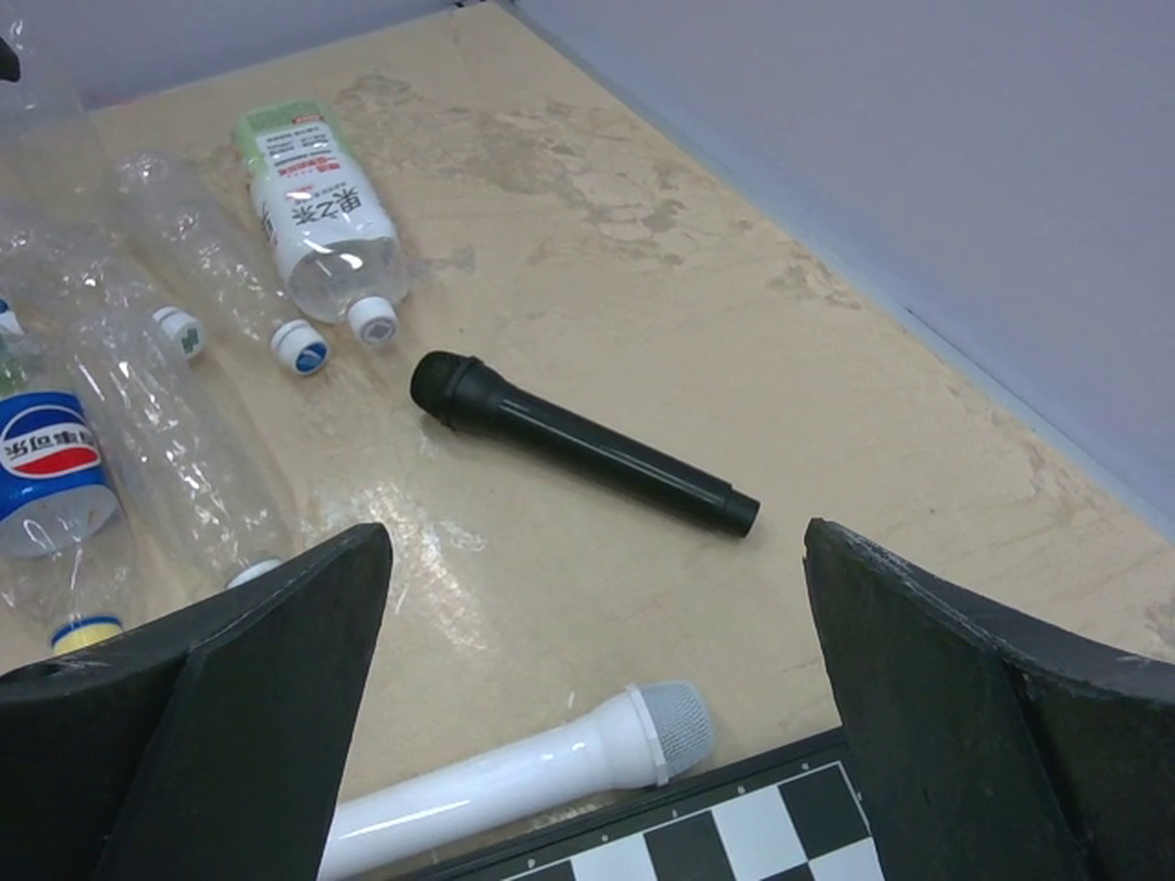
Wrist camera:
Q1. If the white microphone at <647, 735> is to end up where the white cap at <300, 347> is now, must it go right or left in the camera view?
A1. Left.

Q2. Camera's view: is rightward or leftward the way to push the Pepsi bottle at <67, 542> so it ends up touching the white cap at <300, 347>?
A2. Rightward.

Q3. Measured horizontally, which side edge of the photo is a longer distance from the Pepsi bottle at <67, 542>: left or right?
A3. Right.

Q4. If this photo were rotated 90 degrees clockwise, would the white microphone at <647, 735> be above or below the black microphone at <459, 390>?
A4. Below.

